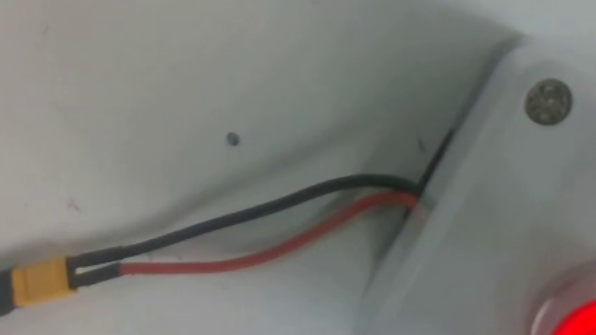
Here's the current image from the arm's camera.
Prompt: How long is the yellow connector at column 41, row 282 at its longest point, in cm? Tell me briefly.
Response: End to end, the yellow connector at column 41, row 282 spans about 1.5 centimeters.

